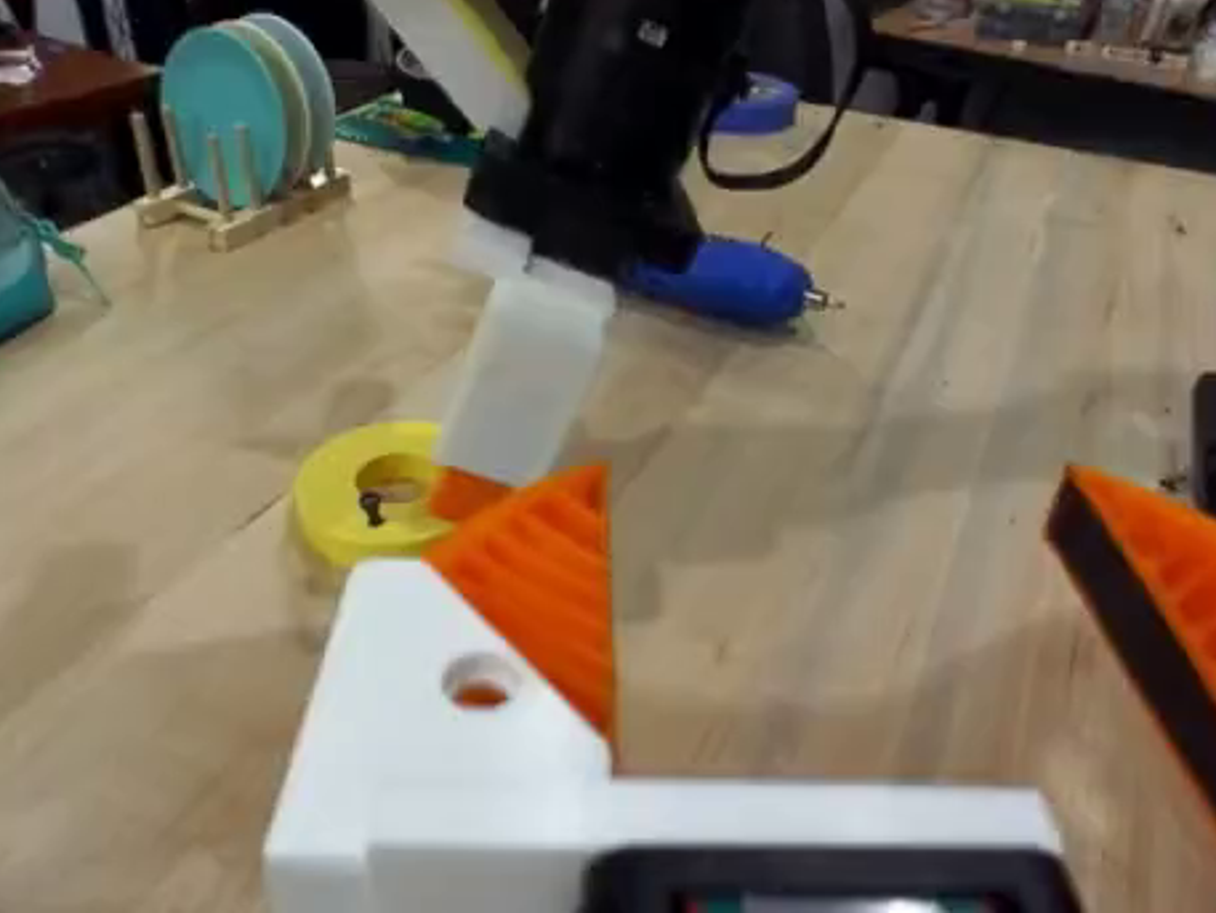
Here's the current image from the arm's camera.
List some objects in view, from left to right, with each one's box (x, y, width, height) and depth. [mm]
teal plate: [162, 27, 125, 181]; 645 mm
teal plate: [245, 13, 90, 157]; 660 mm
yellow tape roll: [293, 421, 159, 149]; 423 mm
blue tape roll: [713, 75, 85, 61]; 862 mm

